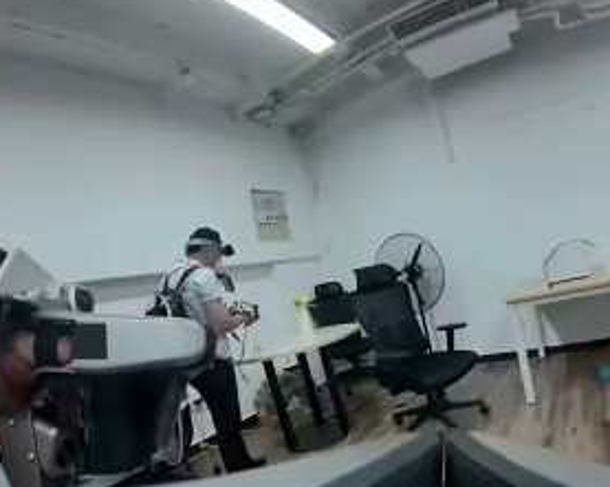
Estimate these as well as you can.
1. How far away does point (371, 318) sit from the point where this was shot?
2102 mm.
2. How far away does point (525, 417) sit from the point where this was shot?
1498 mm.
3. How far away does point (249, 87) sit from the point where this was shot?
3240 mm.
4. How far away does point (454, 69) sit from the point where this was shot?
2757 mm.
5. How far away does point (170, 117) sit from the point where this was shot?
3135 mm.
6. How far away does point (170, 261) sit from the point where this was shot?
2886 mm.
